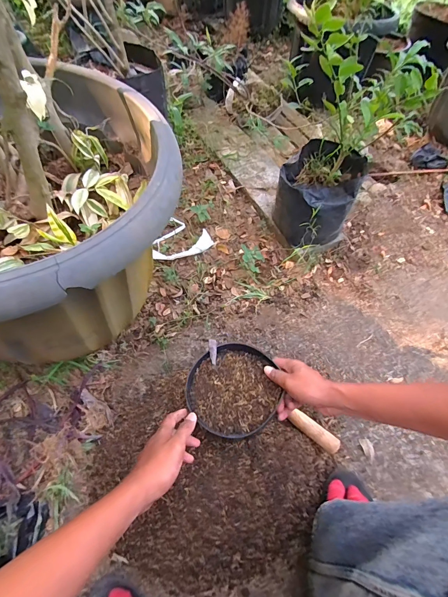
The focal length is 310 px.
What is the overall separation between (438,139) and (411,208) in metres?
0.527

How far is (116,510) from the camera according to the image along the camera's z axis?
34.3 centimetres

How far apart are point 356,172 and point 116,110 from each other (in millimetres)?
704

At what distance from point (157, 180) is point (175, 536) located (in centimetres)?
63.6

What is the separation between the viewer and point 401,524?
38.6cm

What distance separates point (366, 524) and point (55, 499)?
1.875 ft

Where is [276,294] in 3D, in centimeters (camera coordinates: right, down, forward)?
(15.8, -1.3, 93.1)

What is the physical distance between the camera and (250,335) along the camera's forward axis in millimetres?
853

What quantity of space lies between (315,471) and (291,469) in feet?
0.270

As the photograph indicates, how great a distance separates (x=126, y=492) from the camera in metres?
0.360

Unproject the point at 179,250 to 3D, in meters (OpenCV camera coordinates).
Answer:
(-0.148, -0.157, 1.023)

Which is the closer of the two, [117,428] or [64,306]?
[64,306]

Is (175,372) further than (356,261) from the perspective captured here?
No

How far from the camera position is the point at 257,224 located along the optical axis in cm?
109.2

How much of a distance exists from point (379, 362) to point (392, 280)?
303 mm

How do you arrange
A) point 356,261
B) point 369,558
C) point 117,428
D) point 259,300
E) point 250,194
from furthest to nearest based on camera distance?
point 250,194 → point 356,261 → point 259,300 → point 117,428 → point 369,558

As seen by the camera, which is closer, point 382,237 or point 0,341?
point 0,341

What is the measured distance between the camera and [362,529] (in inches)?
17.48

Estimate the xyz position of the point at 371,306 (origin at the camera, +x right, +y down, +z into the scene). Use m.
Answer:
(0.444, 0.024, 0.937)

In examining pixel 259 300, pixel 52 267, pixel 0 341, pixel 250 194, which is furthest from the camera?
pixel 250 194

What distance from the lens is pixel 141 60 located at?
3.955 ft

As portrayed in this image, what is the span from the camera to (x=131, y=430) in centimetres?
65.7

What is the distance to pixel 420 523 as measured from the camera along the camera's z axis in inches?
14.15
